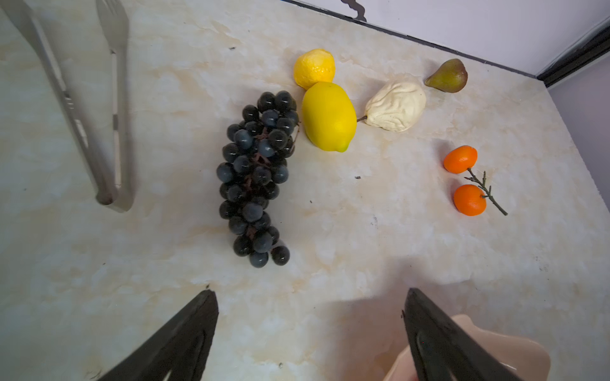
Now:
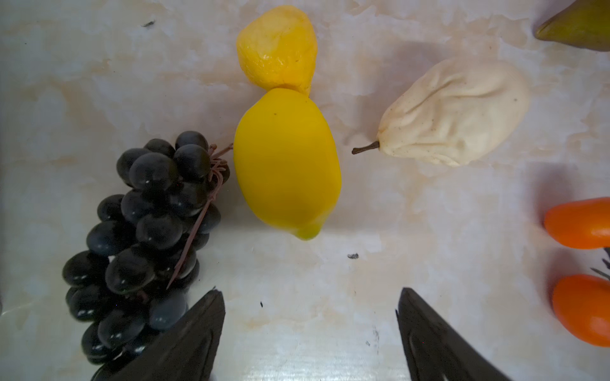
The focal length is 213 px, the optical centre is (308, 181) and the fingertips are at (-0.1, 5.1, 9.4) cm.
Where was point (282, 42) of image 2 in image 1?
[324, 62]
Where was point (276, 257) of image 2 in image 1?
[316, 176]
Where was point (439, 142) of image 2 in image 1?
[394, 111]
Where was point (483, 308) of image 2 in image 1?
[424, 206]
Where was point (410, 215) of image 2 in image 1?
[383, 158]
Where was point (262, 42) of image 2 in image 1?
[316, 60]
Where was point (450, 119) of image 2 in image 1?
[398, 100]
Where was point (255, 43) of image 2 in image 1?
[312, 60]
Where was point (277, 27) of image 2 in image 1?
[322, 55]
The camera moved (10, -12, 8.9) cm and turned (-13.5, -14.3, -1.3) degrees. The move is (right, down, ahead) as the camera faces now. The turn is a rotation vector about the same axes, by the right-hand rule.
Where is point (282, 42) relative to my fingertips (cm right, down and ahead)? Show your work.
Same point in image 1: (324, 62)
Lens distortion: small
With the camera's turn undone = (324, 62) rotated by (13.5, 14.3, 1.3) degrees = (393, -25)
Disparity in x = 393 - 282 = 111 px
Pixels from centre = 393 - 308 = 85 px
Depth = (focal length · move right - pixels from centre · move ahead) / disparity = (213 · 10 - 85 · 8.9) / 111 = (2130 - 756.5) / 111 = 1373.5 / 111 = 12.4 cm
Right of the camera ≈ -1.5 cm
Down from the camera ≈ -7.6 cm
Offset = (right, down, depth) - fingertips = (-1.5, -7.6, 12.4) - (-0.1, 5.1, 9.4) = (-1.4, -12.7, 3.0) cm
Is that point where the fingertips would close? no
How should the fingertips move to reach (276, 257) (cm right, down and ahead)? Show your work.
Same point in image 1: (316, 176)
Lens distortion: small
With the camera's turn undone = (316, 176) rotated by (13.5, 14.3, 1.3) degrees = (373, 124)
Disparity in y = 124 - 257 = -133 px
Pixels from centre = 124 - 181 = -57 px
Depth = (focal length · move down - pixels from centre · move ahead) / disparity = (213 · (-12) - (-57) · 8.9) / (-133) = (-2556 - (-507.3)) / (-133) = -2048.7 / (-133) = 15.4 cm
Right of the camera ≈ -2.3 cm
Down from the camera ≈ 5.1 cm
Offset = (right, down, depth) - fingertips = (-2.3, 5.1, 15.4) - (-0.1, 5.1, 9.4) = (-2.2, 0.0, 6.0) cm
Is that point where the fingertips would close? no
